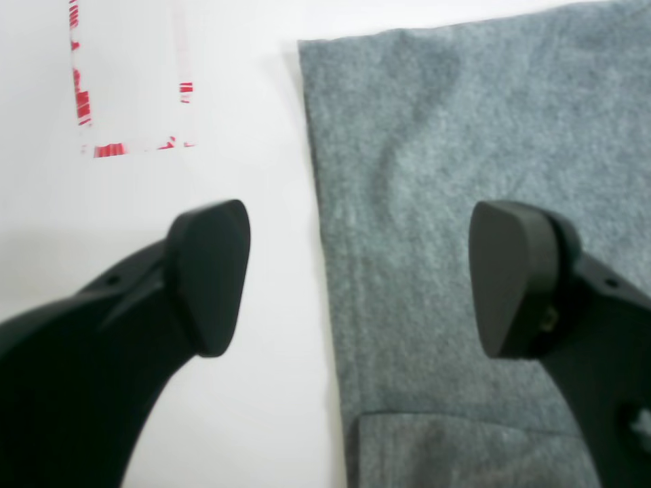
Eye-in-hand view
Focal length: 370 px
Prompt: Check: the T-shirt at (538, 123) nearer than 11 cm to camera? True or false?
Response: false

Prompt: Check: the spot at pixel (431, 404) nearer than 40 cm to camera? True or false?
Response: true

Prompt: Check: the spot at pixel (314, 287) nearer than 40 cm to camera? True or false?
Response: true

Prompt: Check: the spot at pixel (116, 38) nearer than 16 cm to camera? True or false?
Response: false

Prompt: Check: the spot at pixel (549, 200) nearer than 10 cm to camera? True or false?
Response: false

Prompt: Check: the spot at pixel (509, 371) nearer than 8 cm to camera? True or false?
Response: false

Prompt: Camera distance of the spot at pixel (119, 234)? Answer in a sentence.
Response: Looking through the camera, the spot at pixel (119, 234) is about 26.5 cm away.

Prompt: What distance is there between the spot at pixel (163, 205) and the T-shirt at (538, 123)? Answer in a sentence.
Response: Between the spot at pixel (163, 205) and the T-shirt at (538, 123), the distance is 24.1 cm.

